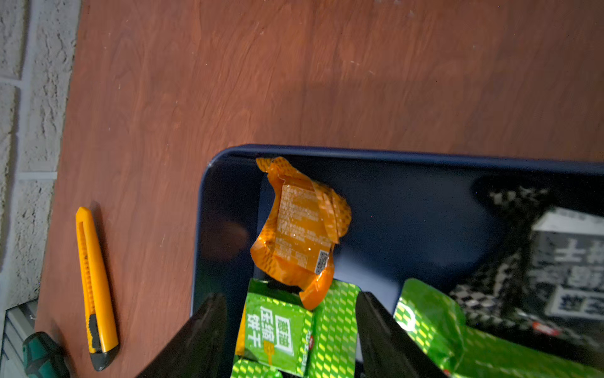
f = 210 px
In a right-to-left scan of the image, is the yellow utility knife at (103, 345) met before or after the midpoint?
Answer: After
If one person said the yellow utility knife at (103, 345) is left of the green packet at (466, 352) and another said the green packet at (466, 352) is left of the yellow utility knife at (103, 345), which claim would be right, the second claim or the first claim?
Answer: The first claim
